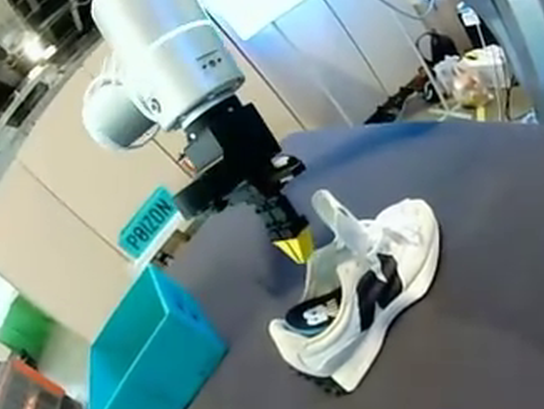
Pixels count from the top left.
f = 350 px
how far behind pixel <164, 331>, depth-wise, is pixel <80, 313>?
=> 1.94 metres
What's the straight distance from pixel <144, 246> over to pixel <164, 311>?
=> 1.13 metres
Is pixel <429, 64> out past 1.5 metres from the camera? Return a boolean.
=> true
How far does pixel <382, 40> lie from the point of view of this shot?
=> 2.67 metres
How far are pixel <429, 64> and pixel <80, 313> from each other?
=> 3.51 metres
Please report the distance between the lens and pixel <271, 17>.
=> 1.97 metres
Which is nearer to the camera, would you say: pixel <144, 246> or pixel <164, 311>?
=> pixel <164, 311>
